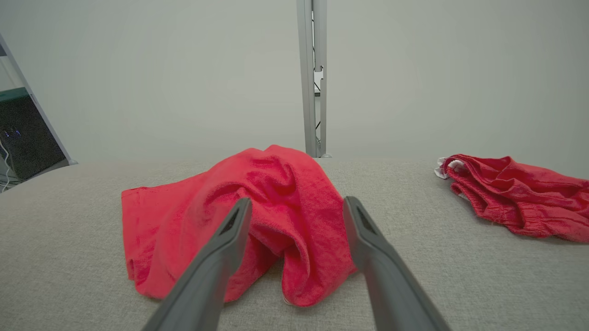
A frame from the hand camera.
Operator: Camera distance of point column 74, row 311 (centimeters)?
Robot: 18.8 centimetres
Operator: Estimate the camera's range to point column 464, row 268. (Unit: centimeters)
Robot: 19.7 centimetres
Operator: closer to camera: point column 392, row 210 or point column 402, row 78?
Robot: point column 392, row 210
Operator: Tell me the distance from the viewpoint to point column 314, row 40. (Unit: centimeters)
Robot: 58.3 centimetres
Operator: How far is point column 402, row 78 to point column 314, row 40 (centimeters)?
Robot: 25.3 centimetres
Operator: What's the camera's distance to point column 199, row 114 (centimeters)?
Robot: 72.2 centimetres
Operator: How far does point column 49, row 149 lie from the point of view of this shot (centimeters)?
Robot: 152.6 centimetres
